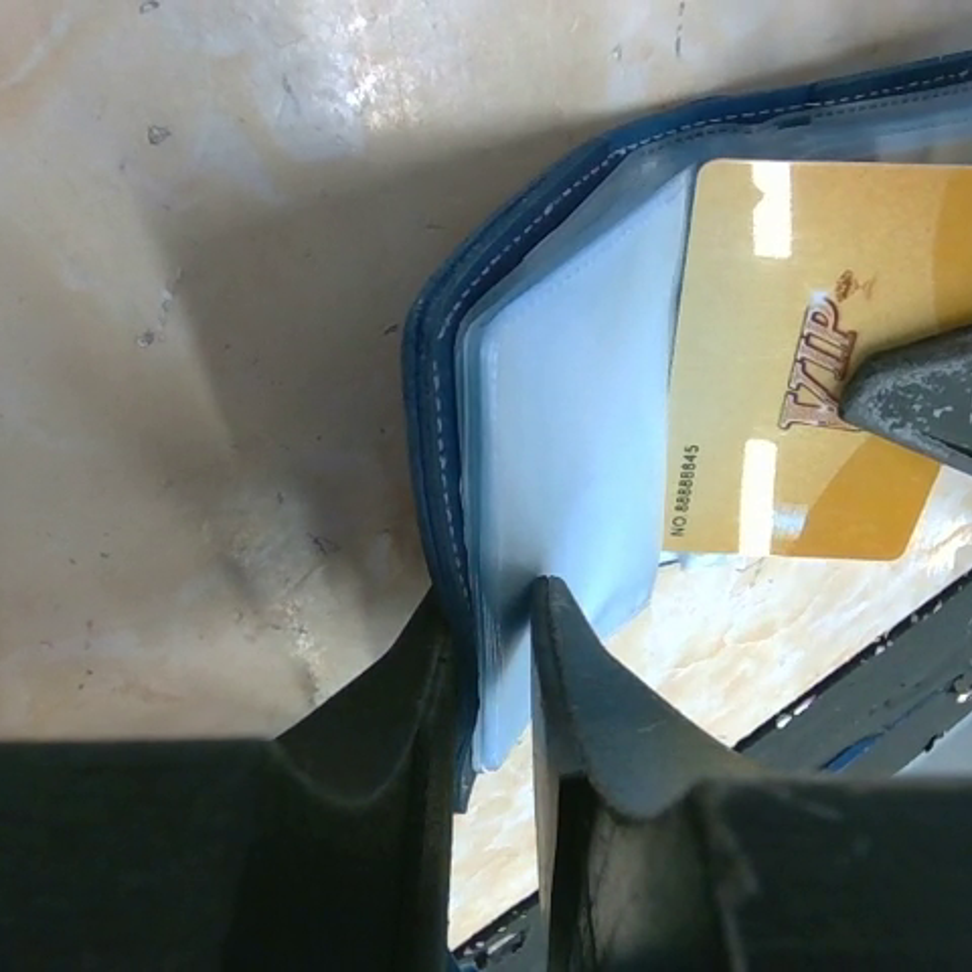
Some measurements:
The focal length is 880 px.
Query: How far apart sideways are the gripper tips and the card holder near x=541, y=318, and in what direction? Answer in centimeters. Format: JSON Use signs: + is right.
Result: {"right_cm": 0.6}
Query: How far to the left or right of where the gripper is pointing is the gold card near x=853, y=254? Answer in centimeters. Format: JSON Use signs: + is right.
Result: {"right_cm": 5.7}
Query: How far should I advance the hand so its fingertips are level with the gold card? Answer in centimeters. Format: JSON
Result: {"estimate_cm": 3.8}
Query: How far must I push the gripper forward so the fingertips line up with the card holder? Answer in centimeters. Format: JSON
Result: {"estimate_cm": 1.2}
